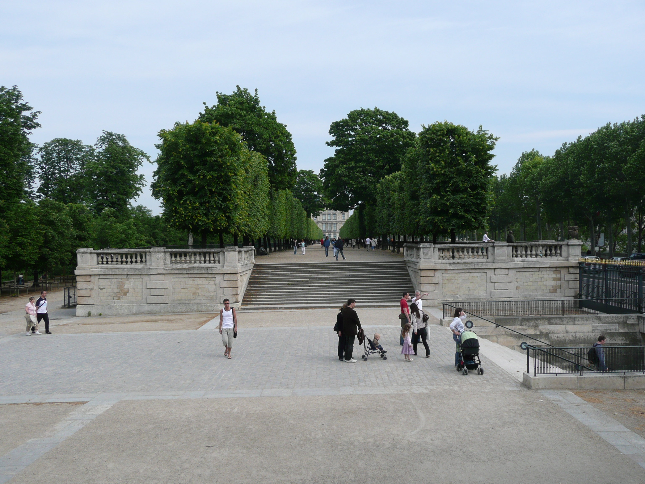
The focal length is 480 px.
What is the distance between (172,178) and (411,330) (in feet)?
61.5

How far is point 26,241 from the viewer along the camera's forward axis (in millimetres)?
33938

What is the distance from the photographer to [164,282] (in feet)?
76.4

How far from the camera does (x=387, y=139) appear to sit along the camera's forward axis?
51344 millimetres

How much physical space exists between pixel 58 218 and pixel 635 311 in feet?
133

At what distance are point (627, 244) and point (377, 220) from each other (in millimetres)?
39200

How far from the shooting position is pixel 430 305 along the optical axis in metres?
23.7

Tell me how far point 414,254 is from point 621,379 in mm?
15454

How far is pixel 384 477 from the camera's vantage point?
6.45m

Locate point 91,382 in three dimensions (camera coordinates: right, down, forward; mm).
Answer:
(-5461, 3324, 11328)

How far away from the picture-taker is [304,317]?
2056cm

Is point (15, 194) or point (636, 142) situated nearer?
point (15, 194)

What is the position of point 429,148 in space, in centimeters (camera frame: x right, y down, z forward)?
(665, -583, 2973)

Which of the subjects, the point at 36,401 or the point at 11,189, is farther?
the point at 11,189

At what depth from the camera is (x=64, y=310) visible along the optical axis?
25.8m

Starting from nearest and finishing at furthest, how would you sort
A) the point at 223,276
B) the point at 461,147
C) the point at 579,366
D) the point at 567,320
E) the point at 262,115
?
the point at 579,366 → the point at 567,320 → the point at 223,276 → the point at 461,147 → the point at 262,115

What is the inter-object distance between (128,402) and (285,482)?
4976 mm

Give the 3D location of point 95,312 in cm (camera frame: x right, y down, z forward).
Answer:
(-1104, 344, 2327)

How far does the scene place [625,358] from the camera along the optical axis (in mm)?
12812

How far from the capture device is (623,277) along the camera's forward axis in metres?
20.8

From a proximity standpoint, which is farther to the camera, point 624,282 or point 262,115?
point 262,115

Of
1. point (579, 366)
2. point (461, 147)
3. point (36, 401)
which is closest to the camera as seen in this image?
point (36, 401)

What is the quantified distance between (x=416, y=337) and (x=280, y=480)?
771 centimetres
